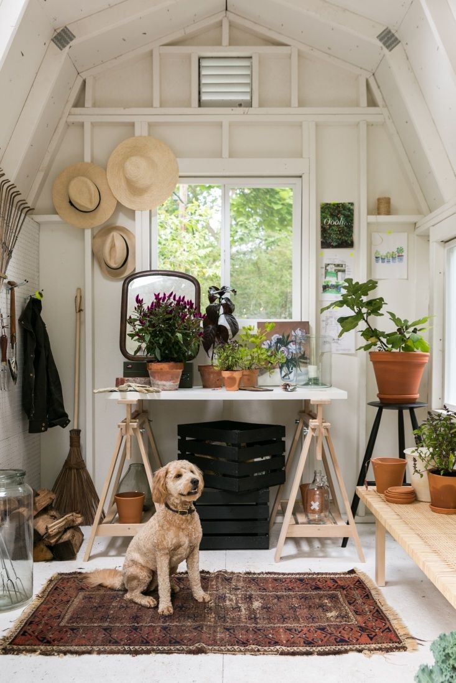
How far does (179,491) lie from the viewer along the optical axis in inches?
98.2

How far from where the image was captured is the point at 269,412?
3.93 m

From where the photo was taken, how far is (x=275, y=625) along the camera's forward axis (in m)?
2.44

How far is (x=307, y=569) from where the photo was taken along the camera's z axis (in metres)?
3.06

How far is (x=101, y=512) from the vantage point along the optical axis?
10.6ft

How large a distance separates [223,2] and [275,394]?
2450 millimetres

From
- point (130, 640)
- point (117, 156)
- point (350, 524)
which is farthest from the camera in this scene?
point (117, 156)

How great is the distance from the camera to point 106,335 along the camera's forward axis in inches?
154

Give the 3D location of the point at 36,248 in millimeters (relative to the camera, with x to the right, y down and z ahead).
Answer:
(-1235, -597, 3875)

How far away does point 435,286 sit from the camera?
3621mm

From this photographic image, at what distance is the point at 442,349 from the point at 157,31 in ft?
8.62

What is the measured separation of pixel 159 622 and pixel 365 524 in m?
1.78

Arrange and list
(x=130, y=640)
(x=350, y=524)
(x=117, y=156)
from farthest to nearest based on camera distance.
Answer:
(x=117, y=156) → (x=350, y=524) → (x=130, y=640)

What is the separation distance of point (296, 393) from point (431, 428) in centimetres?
80

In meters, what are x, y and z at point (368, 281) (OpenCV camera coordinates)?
(0.79, -0.34, 3.40)

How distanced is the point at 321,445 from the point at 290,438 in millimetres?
777

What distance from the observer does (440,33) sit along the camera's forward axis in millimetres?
2803

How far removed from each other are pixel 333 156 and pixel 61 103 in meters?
1.76

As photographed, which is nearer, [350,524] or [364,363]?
[350,524]

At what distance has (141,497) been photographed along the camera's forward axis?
11.0ft

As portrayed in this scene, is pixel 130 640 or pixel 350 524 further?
pixel 350 524

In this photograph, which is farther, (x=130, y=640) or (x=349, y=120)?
(x=349, y=120)

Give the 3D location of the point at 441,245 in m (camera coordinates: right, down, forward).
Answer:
(1.28, -0.58, 3.60)
